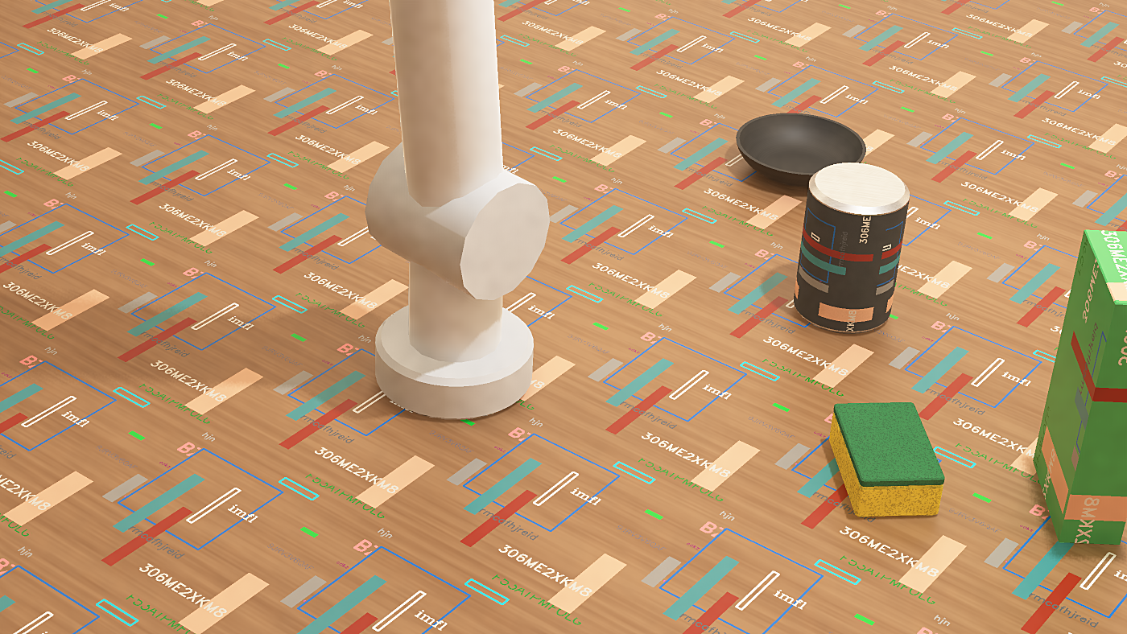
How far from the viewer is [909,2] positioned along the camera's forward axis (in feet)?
6.62

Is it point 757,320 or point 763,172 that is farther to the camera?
point 763,172

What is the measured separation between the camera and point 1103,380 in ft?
4.04

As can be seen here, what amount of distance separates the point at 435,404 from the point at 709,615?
0.855 ft

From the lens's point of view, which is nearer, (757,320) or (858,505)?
(858,505)

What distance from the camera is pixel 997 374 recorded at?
57.58 inches

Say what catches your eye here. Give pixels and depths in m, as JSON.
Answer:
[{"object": "box", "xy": [1089, 401], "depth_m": 1.245}, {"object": "can", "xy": [850, 247], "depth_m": 1.453}]

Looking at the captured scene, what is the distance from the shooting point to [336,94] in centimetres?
178.6

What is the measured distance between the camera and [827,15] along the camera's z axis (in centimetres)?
198.0

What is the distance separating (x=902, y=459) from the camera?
1317 mm

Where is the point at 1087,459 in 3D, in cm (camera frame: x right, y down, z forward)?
(33.2, 9.0, 126.4)

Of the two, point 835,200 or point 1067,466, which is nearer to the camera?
point 1067,466

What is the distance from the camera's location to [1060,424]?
4.294 ft

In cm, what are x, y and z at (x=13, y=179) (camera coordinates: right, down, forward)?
(-44.9, -11.3, 163.2)

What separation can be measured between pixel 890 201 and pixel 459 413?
0.35m

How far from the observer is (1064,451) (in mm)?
1296

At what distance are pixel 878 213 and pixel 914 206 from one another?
0.781 ft

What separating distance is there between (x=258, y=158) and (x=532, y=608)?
23.68 inches
